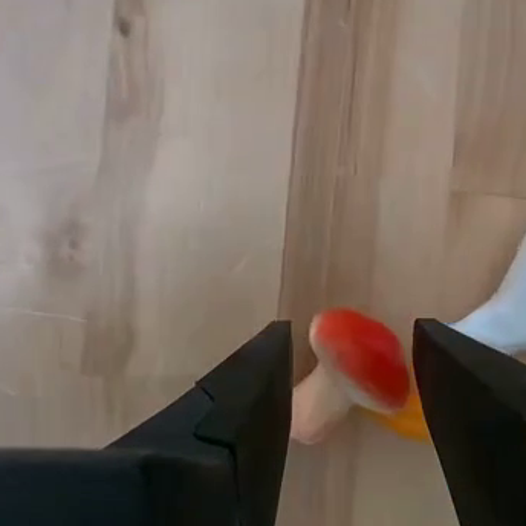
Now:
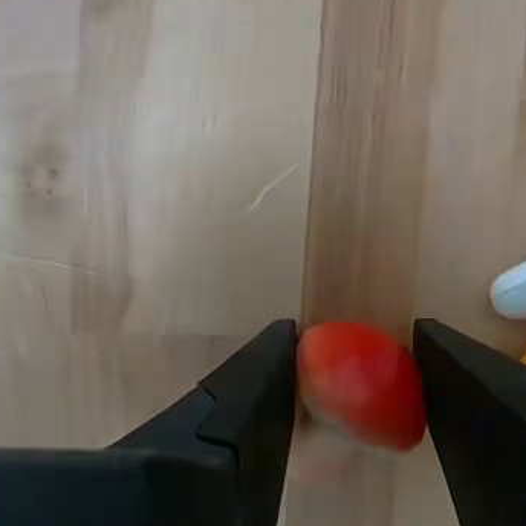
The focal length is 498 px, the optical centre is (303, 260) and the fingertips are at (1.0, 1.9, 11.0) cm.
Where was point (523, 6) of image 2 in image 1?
[450, 120]
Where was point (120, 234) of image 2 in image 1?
[126, 294]
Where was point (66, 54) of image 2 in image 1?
[88, 149]
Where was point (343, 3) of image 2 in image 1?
[310, 117]
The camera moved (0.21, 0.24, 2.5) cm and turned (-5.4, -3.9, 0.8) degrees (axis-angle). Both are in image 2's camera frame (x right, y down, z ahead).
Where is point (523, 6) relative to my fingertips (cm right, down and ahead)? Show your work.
Match in image 1: (450, 120)
Lens distortion: small
With the camera's turn undone = (450, 120) rotated by (5.4, 3.9, -0.8) degrees = (491, 61)
Shift in y = 61 - 6 = 55 px
Pixels from centre = 61 - 260 = -199 px
Depth = (focal length * move down - pixels from centre * move ahead) / shift = (498 * 0.24 - (-199) * 2.5) / 55 = (119.52 - (-497.5)) / 55 = 617.02 / 55 = 11.2 cm
Right of the camera = (x - centre x) * depth / focal length = (523 - 303) * 11.2 / 498 = 4.9 cm
Down from the camera = (y - centre y) * depth / focal length = (6 - 260) * 11.2 / 498 = -5.7 cm
Offset = (right, down, depth) - fingertips = (4.9, -5.7, 11.2) - (1.0, 1.9, 11.0) = (3.9, -7.6, 0.2) cm
Is that point where the fingertips would close? no
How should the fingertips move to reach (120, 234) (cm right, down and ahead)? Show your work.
Match in image 1: (126, 294)
Lens distortion: small
With the camera's turn undone = (126, 294) rotated by (5.4, 3.9, -0.8) degrees = (164, 249)
Shift in x = 164 - 120 = 44 px
Pixels from centre = 164 - 303 = -139 px
Depth = (focal length * move right - pixels from centre * move ahead) / shift = (498 * 0.21 - (-139) * 2.5) / 44 = (104.58 - (-347.5)) / 44 = 452.08 / 44 = 10.3 cm
Right of the camera = (x - centre x) * depth / focal length = (120 - 303) * 10.3 / 498 = -3.8 cm
Down from the camera = (y - centre y) * depth / focal length = (234 - 260) * 10.3 / 498 = -0.5 cm
Offset = (right, down, depth) - fingertips = (-3.8, -0.5, 10.3) - (1.0, 1.9, 11.0) = (-4.8, -2.4, -0.7) cm
Is that point where the fingertips would close? no
